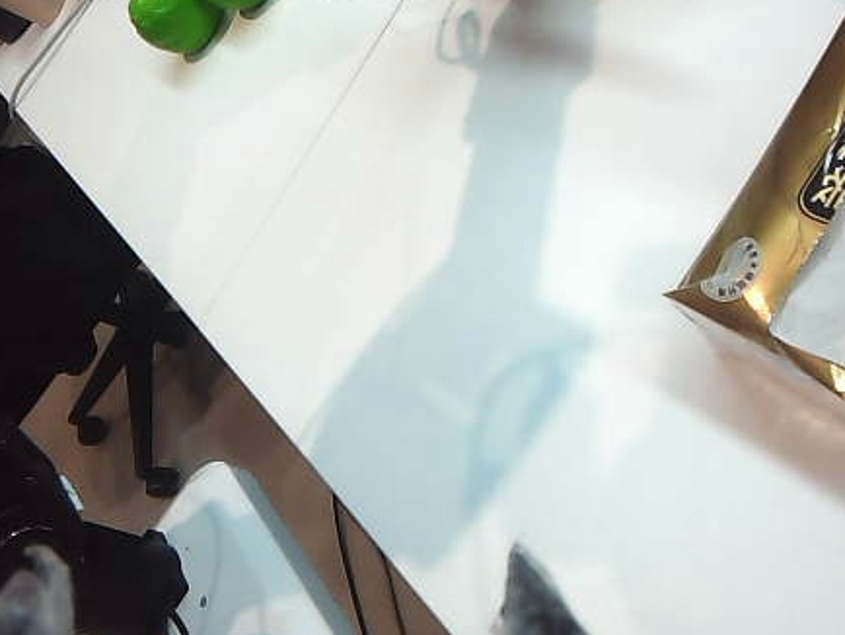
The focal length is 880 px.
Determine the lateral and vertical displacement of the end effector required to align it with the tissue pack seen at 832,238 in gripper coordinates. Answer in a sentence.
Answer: To center the tissue pack seen at 832,238 on the tool axis, the gripper moves 5.9 in to the right and 2.8 in down.
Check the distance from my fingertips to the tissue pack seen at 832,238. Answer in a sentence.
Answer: From the fingertips, the distance to the tissue pack seen at 832,238 comes to 9.6 in.
